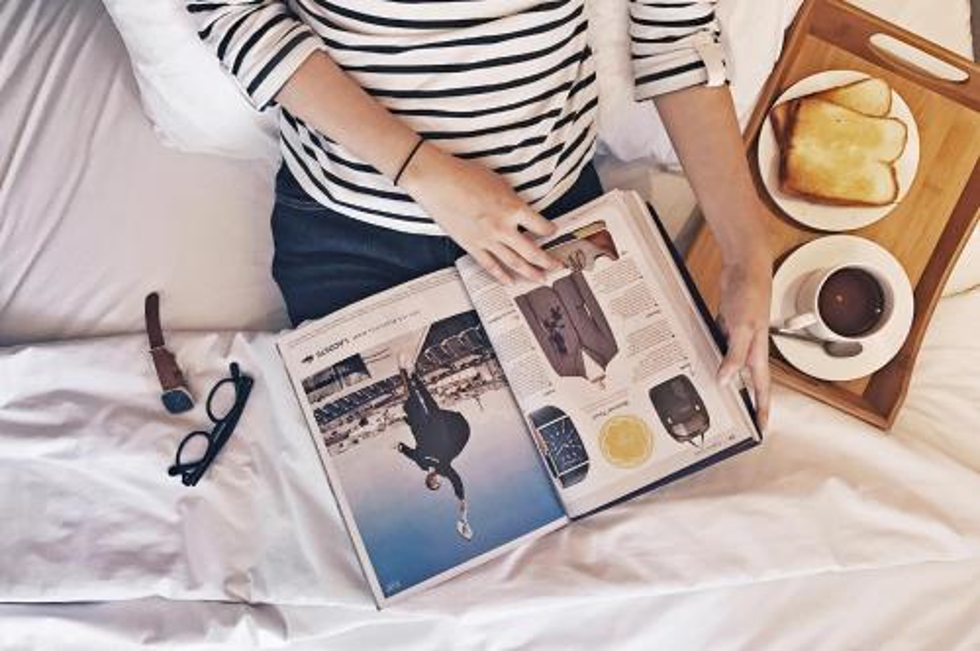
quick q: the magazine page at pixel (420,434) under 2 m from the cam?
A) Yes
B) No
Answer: A
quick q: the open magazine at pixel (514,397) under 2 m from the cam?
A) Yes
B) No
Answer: A
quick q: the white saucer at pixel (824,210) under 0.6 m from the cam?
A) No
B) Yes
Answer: A
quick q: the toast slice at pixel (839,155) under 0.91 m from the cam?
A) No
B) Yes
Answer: A
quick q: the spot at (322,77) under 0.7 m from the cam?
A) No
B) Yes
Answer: A
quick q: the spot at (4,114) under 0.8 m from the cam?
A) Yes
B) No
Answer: B
